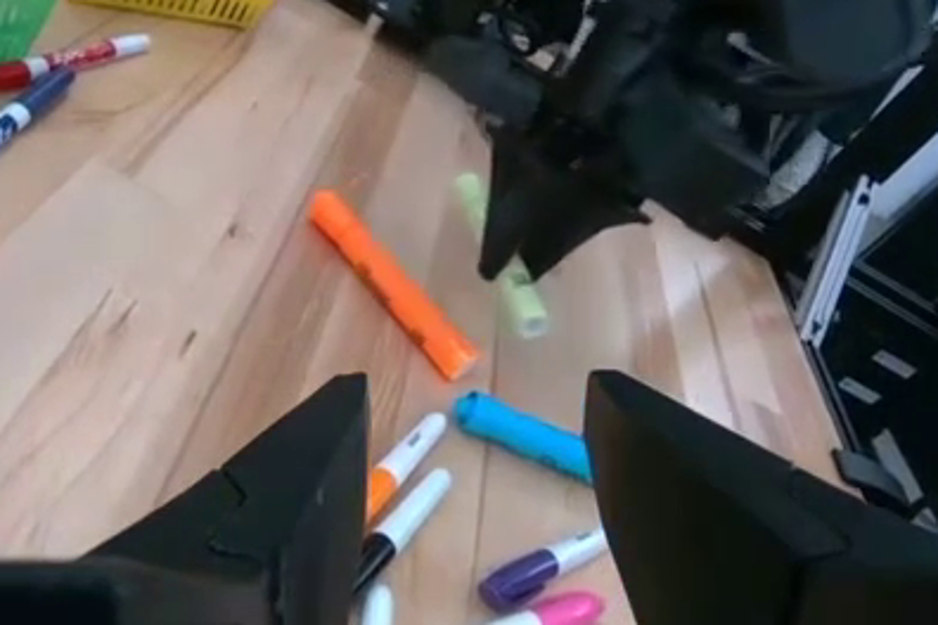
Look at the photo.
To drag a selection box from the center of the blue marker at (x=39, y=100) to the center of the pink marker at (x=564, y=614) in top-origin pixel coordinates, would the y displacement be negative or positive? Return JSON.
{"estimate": "positive"}
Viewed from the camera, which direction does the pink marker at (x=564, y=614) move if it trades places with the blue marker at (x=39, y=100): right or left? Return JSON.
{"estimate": "left"}
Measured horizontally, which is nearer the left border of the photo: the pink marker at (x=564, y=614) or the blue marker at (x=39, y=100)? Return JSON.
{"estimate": "the blue marker"}
